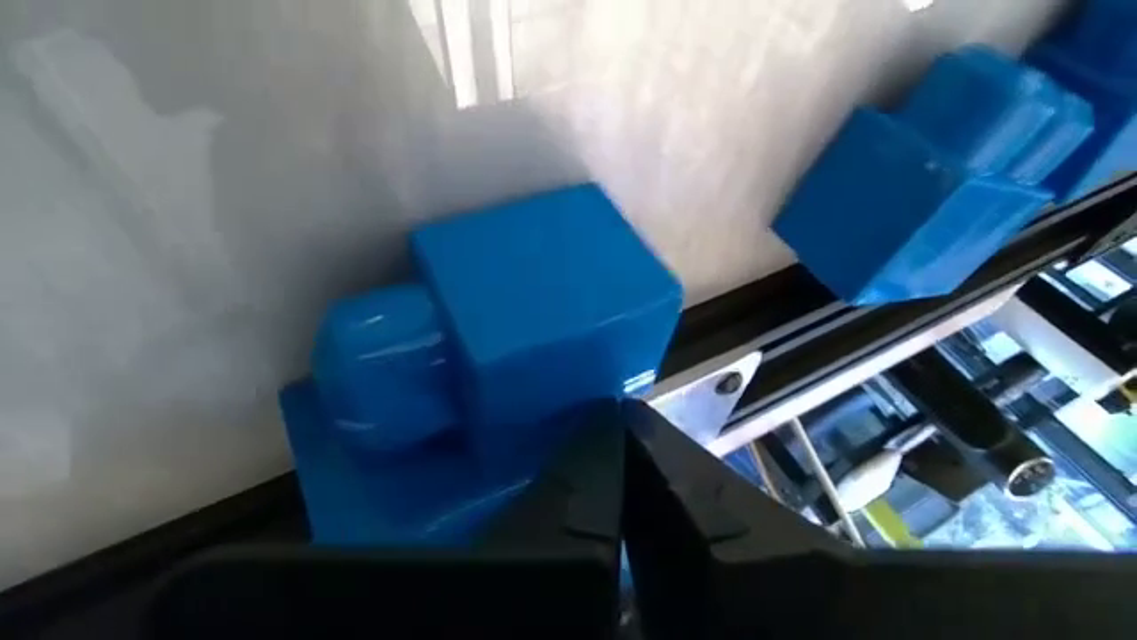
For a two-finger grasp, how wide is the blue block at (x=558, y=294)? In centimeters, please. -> The estimated width of the blue block at (x=558, y=294) is 3.8 cm.
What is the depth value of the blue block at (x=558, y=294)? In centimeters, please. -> From where the picture was taken, the blue block at (x=558, y=294) is about 9.3 cm away.
